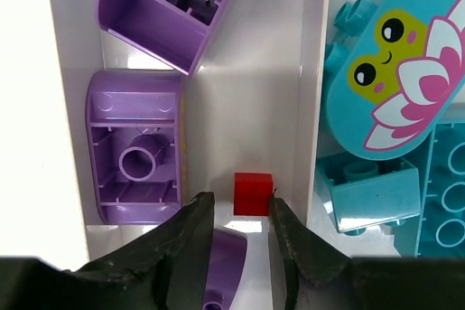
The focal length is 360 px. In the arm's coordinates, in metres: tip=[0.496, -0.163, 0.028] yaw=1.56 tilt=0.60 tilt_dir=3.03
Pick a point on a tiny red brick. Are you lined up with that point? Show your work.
Tiny red brick: pixel (255, 192)
Where the gripper would land if lowered straight down: (238, 202)
Error right in the image ≈ 0.007 m
Error up in the image ≈ 0.004 m
Image right, in the arm's axes = (cos(yaw), sin(yaw)) = (cos(1.56), sin(1.56)) = (0.011, 1.000)
Image up, in the arm's axes = (-sin(yaw), cos(yaw)) = (-1.000, 0.011)
Move = error right × image right + error up × image up = 0.007 × (0.011, 1.000) + 0.004 × (-1.000, 0.011) = (-0.004, 0.007) m
Goal = tip + move = (0.496, -0.163) + (-0.004, 0.007) = (0.492, -0.156) m
Length of the move = √((-0.004)² + 0.007²) = 0.008 m
Lined up (within 0.02 m)? 0.008 < 0.02, so yes
